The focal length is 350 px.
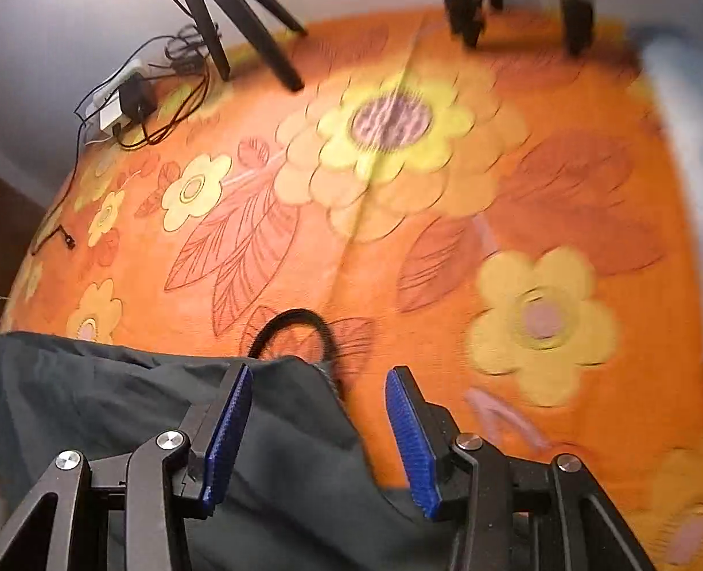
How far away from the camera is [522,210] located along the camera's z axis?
0.166 metres

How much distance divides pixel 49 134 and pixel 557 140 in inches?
43.60

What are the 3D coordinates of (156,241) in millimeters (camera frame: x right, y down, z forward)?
(-154, -36, 251)

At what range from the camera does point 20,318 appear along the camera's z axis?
333mm

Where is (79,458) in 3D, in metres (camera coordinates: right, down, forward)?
(-0.063, 0.042, 0.058)

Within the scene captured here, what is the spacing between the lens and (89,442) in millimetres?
179

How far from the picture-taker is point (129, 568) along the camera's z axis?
3.5cm

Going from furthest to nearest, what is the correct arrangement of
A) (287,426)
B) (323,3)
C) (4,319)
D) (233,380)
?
1. (4,319)
2. (323,3)
3. (287,426)
4. (233,380)

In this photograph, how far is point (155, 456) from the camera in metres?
0.065

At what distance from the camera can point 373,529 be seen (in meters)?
0.115

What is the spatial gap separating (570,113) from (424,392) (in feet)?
0.637

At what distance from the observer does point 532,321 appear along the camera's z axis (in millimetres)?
144

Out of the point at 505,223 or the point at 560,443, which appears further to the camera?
the point at 505,223

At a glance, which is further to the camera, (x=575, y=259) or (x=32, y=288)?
(x=32, y=288)

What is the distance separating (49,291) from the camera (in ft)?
1.026

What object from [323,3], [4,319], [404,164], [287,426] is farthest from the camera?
[4,319]

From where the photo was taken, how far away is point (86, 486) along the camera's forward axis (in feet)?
0.175

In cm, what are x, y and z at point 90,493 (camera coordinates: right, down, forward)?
(-5.8, 4.8, 5.4)

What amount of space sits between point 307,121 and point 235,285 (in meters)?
0.138

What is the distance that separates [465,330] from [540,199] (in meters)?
0.083

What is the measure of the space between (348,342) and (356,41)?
0.285 metres

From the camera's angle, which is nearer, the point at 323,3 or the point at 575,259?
the point at 575,259

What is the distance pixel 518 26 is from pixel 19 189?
1.833 metres
